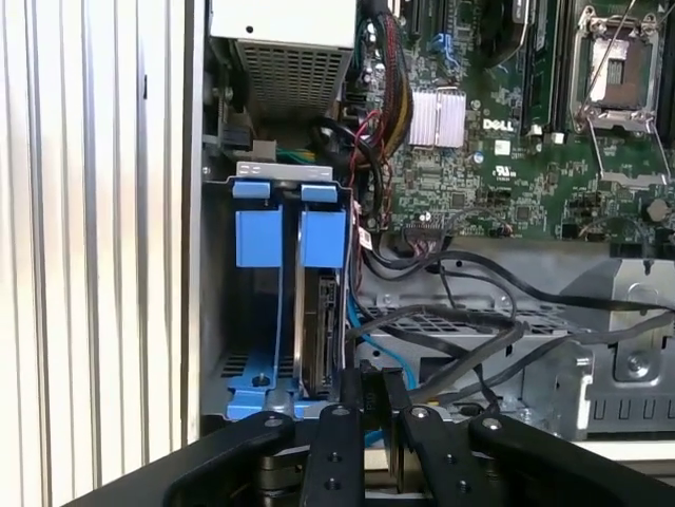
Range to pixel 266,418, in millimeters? 109 millimeters
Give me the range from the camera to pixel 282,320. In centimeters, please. 23.8 centimeters
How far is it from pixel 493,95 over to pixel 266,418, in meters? 0.323 meters
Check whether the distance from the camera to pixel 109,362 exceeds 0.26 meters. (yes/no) Yes
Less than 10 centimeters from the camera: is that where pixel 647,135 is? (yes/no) No
